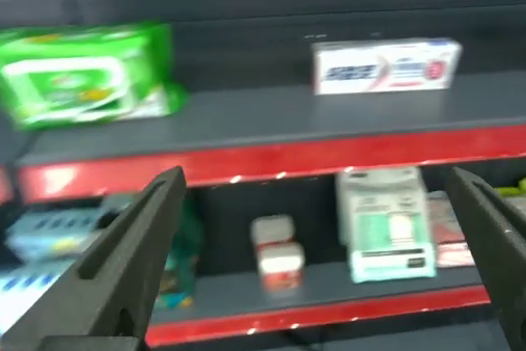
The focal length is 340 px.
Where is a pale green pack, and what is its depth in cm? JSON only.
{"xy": [72, 74], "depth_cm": 39.9}
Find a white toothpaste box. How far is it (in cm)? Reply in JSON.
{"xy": [409, 63], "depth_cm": 45.8}
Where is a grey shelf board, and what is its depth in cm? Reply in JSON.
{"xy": [273, 114], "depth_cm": 44.9}
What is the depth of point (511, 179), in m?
0.936
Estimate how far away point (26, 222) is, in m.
0.731
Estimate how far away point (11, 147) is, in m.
0.417
